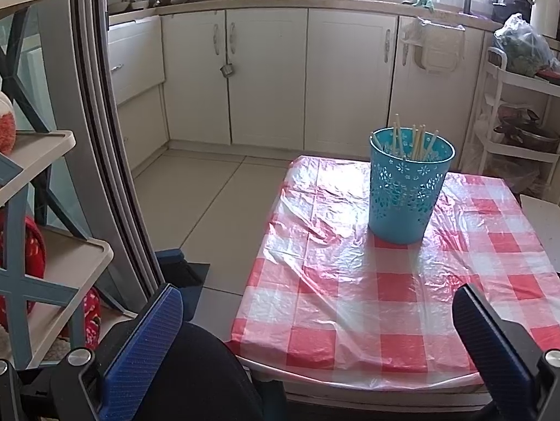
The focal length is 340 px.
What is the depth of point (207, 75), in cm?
145.0
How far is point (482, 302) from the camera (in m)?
0.094
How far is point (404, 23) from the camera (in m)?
1.197
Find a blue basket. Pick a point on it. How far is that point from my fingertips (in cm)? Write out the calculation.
Where the fingertips would meet: at (314, 279), depth ≈ 13.1 cm
Blue basket: at (404, 190), depth ≈ 47.4 cm
Ahead = object depth − fingertip depth = 47.4 − 13.1 = 34.3 cm
Right of the fingertips ≈ 12.8 cm
Down from the fingertips ≈ -3.7 cm
Distance = √(ahead² + right² + down²) = √(34.3² + 12.8² + (-3.7)²) = 36.8 cm
